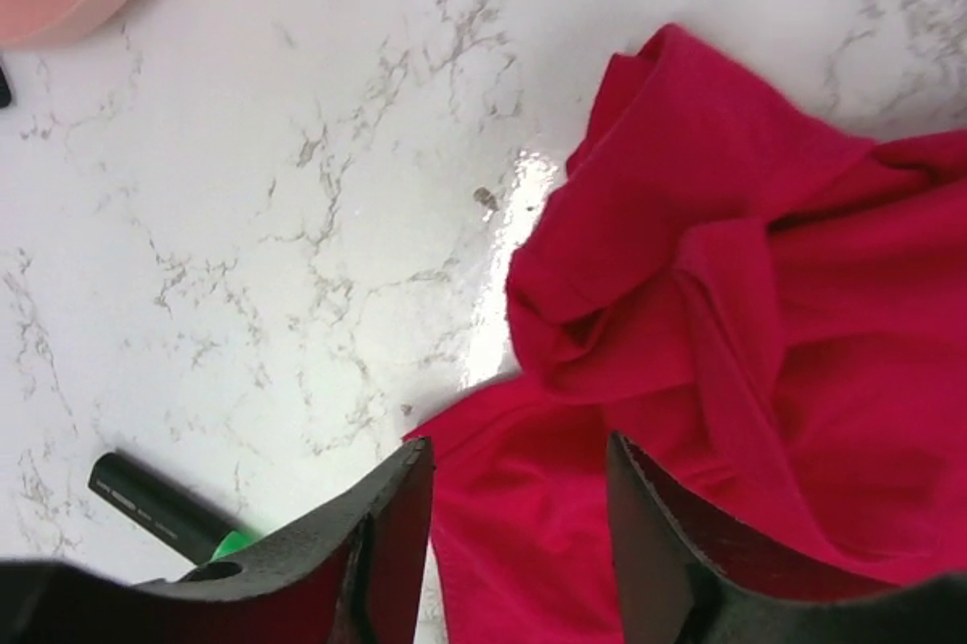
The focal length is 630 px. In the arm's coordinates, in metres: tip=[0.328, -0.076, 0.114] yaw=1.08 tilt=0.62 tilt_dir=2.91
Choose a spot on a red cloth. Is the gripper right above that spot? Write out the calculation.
Red cloth: at (757, 290)
Spot straight below the gripper: (550, 386)
Error right in the image ≈ 0.060 m
Error up in the image ≈ 0.032 m
Image right, in the arm's axes = (cos(yaw), sin(yaw)) = (cos(1.08), sin(1.08)) = (0.471, 0.882)
Image up, in the arm's axes = (-sin(yaw), cos(yaw)) = (-0.882, 0.471)
Move = error right * image right + error up * image up = 0.060 * (0.471, 0.882) + 0.032 * (-0.882, 0.471) = (0.000, 0.068) m
New position = tip + move = (0.328, -0.076) + (0.000, 0.068) = (0.328, -0.008) m
Length of the move = sqrt(0.000^2 + 0.068^2) = 0.068 m
Lined up (within 0.02 m)? 0.068 >= 0.02, so no
